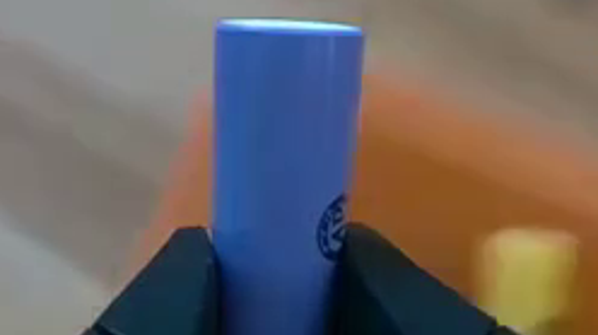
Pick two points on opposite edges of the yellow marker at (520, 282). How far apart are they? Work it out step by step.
Actual size: about 2.2 cm
Opposite edges: (478, 275), (571, 291)
Apparent size = sqrt((571 - 478)^2 + (291 - 275)^2) = 94 px
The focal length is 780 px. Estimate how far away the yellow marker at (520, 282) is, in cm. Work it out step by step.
Depth = focal length * actual size / apparent size = 780 * 2.2 / 94 = 18.3 cm
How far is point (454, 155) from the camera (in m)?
0.211
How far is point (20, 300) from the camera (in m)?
0.250
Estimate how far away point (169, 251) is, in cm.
9.4
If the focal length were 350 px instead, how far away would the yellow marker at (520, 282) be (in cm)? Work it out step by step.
Depth = focal length * actual size / apparent size = 350 * 2.2 / 94 = 8.2 cm
